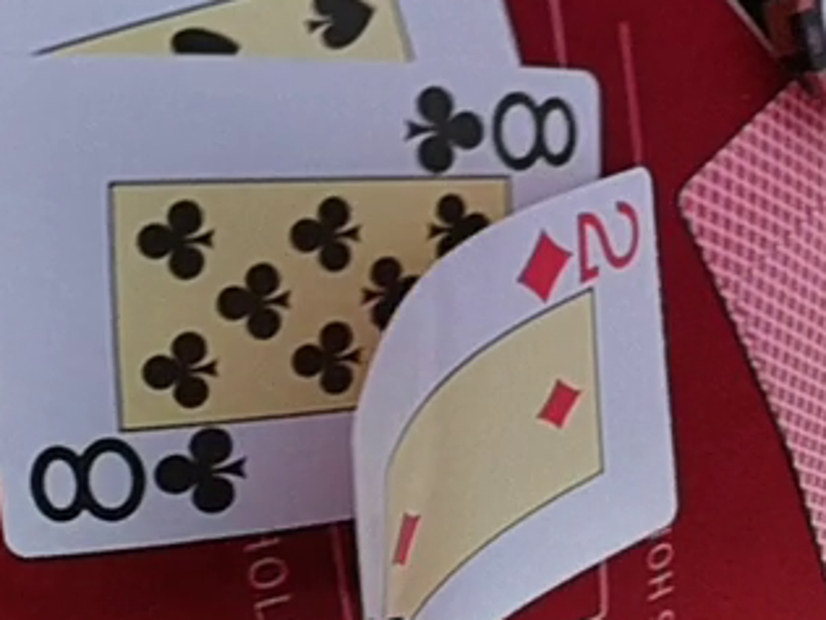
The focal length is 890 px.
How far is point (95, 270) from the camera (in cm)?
10.5
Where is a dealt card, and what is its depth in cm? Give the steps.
Pixel: (210, 228)
Endpoints: (286, 64), (286, 527)
Span in the image = 527 - 64 = 463 px
Physical span ≈ 6.2 cm
Depth = focal length × physical span / span in the image = 890 × 6.2 / 463 = 11.9 cm
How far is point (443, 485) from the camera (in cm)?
11.7
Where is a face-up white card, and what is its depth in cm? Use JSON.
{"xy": [511, 430], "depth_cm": 12.3}
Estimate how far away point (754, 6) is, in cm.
14.6
